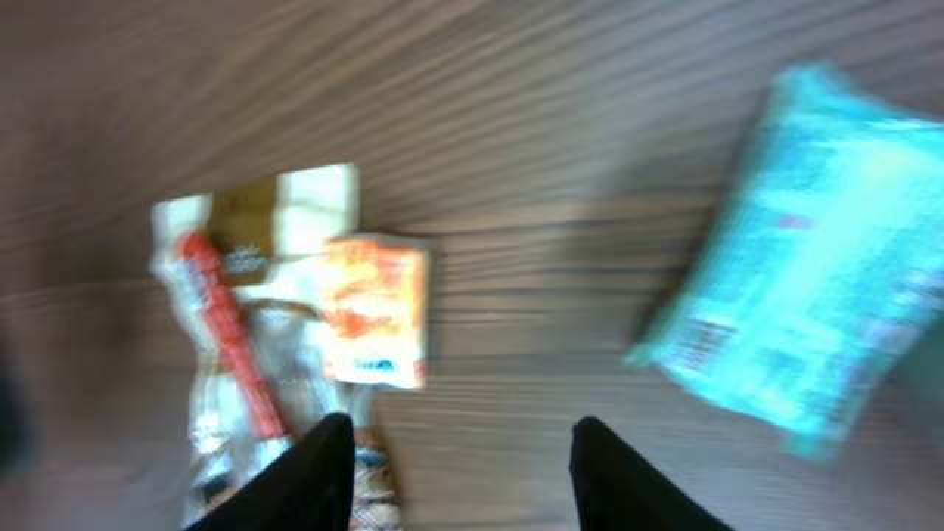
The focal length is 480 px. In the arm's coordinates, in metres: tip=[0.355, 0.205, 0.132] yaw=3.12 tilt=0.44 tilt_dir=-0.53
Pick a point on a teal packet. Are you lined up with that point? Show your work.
Teal packet: pixel (804, 295)
Going straight down, the gripper lands at: (585, 277)
Error right in the image ≈ 0.081 m
Error up in the image ≈ 0.007 m, ignoring height (the point only appears below the landing spot because of the viewpoint)
Image right, in the arm's axes = (cos(yaw), sin(yaw)) = (cos(3.12), sin(3.12)) = (-1.000, 0.022)
Image up, in the arm's axes = (-sin(yaw), cos(yaw)) = (-0.022, -1.000)
Move = error right × image right + error up × image up = 0.081 × (-1.000, 0.022) + 0.007 × (-0.022, -1.000) = (-0.081, -0.005) m
New position = tip + move = (0.355, 0.205) + (-0.081, -0.005) = (0.274, 0.200) m
Length of the move = √((-0.081)² + (-0.005)²) = 0.081 m
Lined up (within 0.02 m)? 0.081 ≥ 0.02, so no
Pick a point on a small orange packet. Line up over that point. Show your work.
Small orange packet: pixel (375, 313)
Going straight down, the gripper lands at: (585, 277)
Error right in the image ≈ -0.095 m
Error up in the image ≈ -0.020 m
Image right, in the arm's axes = (cos(yaw), sin(yaw)) = (cos(3.12), sin(3.12)) = (-1.000, 0.022)
Image up, in the arm's axes = (-sin(yaw), cos(yaw)) = (-0.022, -1.000)
Move = error right × image right + error up × image up = -0.095 × (-1.000, 0.022) + (-0.020) × (-0.022, -1.000) = (0.095, 0.018) m
New position = tip + move = (0.355, 0.205) + (0.095, 0.018) = (0.450, 0.223) m
Length of the move = √(0.095² + 0.018²) = 0.097 m
Lined up to begin with (within 0.02 m)? 0.097 ≥ 0.02, so no
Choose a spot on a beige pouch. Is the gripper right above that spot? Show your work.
Beige pouch: pixel (303, 280)
Going straight down, the gripper lands at: (585, 277)
Error right in the image ≈ -0.146 m
Error up in the image ≈ -0.011 m
Image right, in the arm's axes = (cos(yaw), sin(yaw)) = (cos(3.12), sin(3.12)) = (-1.000, 0.022)
Image up, in the arm's axes = (-sin(yaw), cos(yaw)) = (-0.022, -1.000)
Move = error right × image right + error up × image up = -0.146 × (-1.000, 0.022) + (-0.011) × (-0.022, -1.000) = (0.146, 0.008) m
New position = tip + move = (0.355, 0.205) + (0.146, 0.008) = (0.501, 0.213) m
Length of the move = √(0.146² + 0.008²) = 0.146 m
Lined up (within 0.02 m)? 0.146 ≥ 0.02, so no
